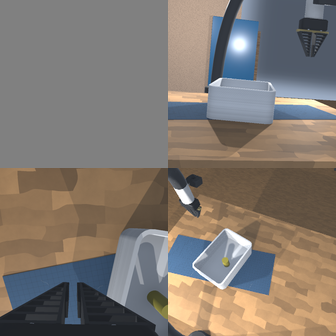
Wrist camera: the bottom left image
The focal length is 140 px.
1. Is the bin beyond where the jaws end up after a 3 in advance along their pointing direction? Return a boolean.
True
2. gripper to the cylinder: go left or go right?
right
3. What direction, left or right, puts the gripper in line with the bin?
right
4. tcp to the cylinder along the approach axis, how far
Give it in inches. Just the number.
4.6
